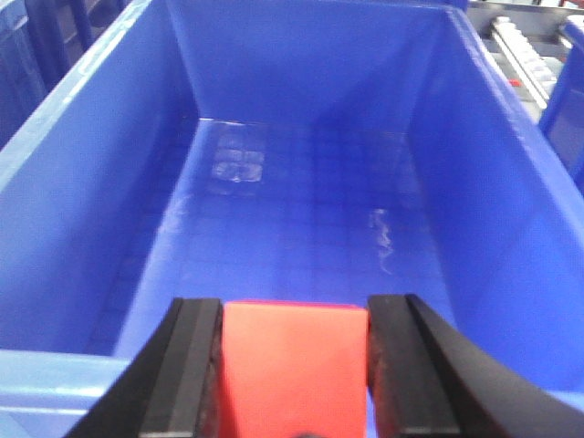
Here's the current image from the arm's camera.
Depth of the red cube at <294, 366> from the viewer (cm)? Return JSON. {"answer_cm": 9.8}
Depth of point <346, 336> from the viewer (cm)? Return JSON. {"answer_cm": 10.0}
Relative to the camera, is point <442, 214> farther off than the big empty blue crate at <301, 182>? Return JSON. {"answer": false}
